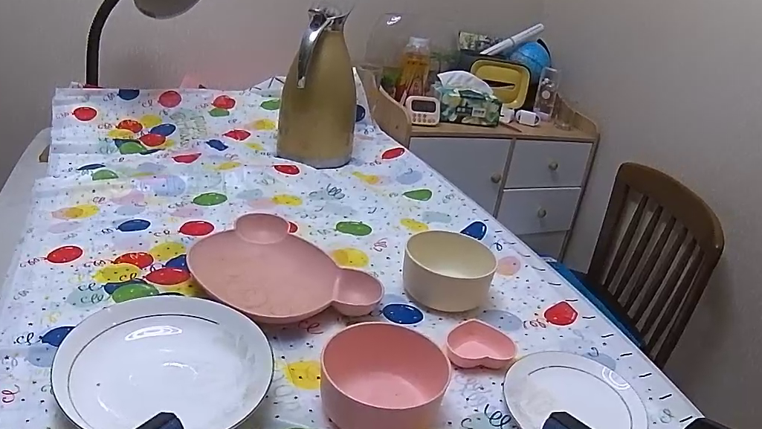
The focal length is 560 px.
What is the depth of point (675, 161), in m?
1.167
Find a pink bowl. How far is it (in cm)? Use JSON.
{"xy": [384, 378], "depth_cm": 51.6}
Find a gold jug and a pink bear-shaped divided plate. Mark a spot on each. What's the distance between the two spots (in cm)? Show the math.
Gold jug: pixel (318, 105), depth ≈ 91.8 cm
Pink bear-shaped divided plate: pixel (256, 267), depth ≈ 66.4 cm
Offset across the image ≈ 28.9 cm
Depth offset = 91.8 - 66.4 = 25.4 cm
Total distance = √(offset across the image² + depth offset²) = √(28.9² + 25.4²) = 38.5 cm
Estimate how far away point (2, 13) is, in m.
0.938
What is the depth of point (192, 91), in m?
1.081
